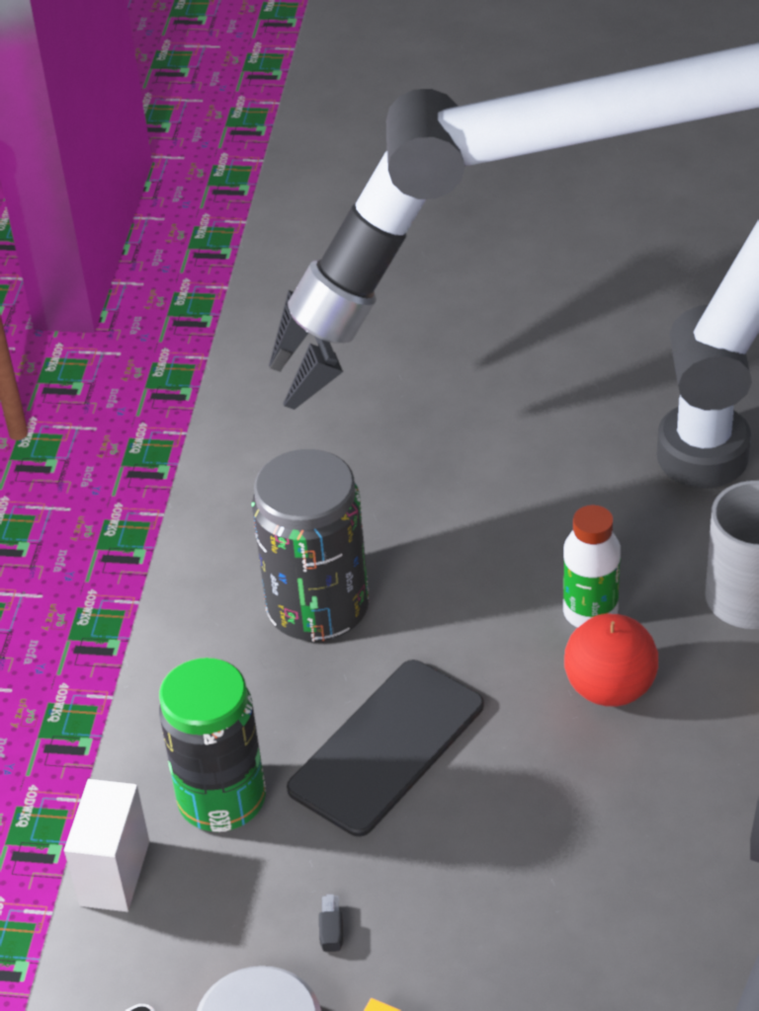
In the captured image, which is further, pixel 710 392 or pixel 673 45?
pixel 673 45

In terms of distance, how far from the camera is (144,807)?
1.59m

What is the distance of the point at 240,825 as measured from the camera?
1.56 metres

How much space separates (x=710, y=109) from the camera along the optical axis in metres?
1.56

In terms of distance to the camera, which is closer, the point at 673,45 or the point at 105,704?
the point at 673,45

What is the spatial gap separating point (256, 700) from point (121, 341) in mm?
1596

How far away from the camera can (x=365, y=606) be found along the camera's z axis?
170.1 centimetres

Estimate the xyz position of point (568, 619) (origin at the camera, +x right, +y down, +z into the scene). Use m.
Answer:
(0.150, 0.091, 1.696)

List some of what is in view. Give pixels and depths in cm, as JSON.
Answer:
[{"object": "bottle", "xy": [591, 566], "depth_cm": 163.8}, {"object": "plug", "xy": [330, 924], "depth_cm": 149.2}]

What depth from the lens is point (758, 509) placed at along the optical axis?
5.522 feet

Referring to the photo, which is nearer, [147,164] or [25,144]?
[25,144]

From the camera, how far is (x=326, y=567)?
5.350ft

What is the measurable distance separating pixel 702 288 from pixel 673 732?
524mm

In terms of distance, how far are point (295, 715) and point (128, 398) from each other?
150.5 cm

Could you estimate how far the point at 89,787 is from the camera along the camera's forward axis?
4.985 feet

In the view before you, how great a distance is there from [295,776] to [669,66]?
0.59 m

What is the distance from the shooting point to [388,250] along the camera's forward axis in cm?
167.3

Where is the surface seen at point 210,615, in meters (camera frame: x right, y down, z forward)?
(-0.137, 0.089, 1.722)
